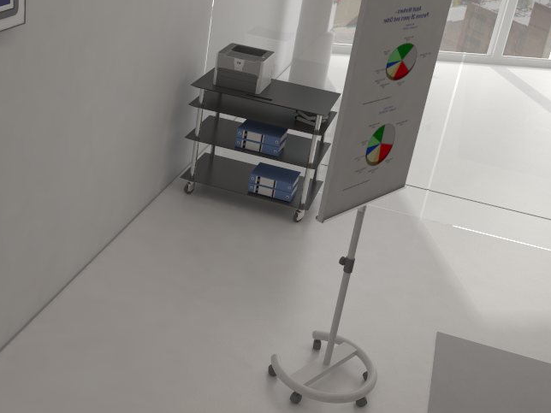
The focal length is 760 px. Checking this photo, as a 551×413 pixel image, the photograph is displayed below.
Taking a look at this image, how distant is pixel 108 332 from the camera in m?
4.03

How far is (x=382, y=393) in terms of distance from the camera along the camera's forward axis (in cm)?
397

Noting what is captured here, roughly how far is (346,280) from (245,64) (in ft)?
6.94

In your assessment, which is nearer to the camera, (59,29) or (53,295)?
(59,29)

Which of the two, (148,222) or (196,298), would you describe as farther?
(148,222)

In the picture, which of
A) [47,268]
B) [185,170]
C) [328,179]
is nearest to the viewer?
[328,179]

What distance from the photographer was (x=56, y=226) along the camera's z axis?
4.03m

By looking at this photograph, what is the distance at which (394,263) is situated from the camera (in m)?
5.22

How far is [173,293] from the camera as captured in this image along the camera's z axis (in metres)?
4.46

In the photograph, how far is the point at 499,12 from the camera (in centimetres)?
520

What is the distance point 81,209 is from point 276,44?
216cm

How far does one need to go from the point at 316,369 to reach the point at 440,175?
2384 millimetres

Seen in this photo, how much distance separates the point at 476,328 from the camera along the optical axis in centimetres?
466

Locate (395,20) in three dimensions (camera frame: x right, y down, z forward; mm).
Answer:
(483, -749, 3081)

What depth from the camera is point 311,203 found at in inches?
218

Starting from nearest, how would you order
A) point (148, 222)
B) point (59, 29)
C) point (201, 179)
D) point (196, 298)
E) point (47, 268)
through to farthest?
point (59, 29)
point (47, 268)
point (196, 298)
point (148, 222)
point (201, 179)

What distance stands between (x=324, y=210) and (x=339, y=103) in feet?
8.53

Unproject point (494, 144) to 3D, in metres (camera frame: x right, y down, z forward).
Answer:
(1.57, -0.44, 5.57)

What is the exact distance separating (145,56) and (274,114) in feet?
3.75

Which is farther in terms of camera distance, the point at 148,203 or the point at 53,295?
the point at 148,203

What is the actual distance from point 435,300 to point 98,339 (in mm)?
2136

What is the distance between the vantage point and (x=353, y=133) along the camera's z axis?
3190mm

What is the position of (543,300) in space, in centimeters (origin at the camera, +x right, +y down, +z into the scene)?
(174, 61, 510)
